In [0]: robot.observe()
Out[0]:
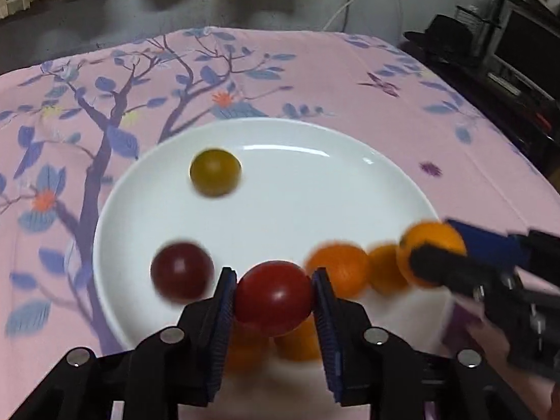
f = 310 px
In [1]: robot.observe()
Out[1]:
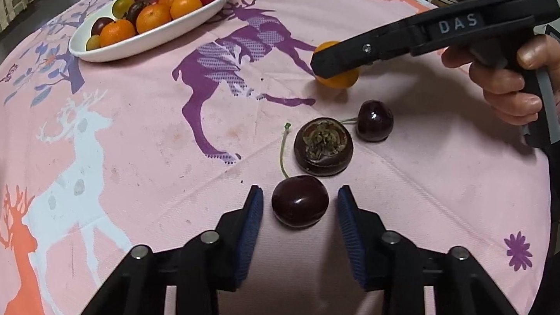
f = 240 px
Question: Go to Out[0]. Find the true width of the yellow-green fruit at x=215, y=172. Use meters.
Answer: Somewhere near 0.042m.

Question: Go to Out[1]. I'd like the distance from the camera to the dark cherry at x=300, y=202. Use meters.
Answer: 0.114m from the camera.

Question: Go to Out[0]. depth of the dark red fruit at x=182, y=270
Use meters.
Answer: Looks like 0.169m.

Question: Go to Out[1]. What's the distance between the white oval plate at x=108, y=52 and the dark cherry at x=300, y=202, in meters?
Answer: It comes to 0.232m.

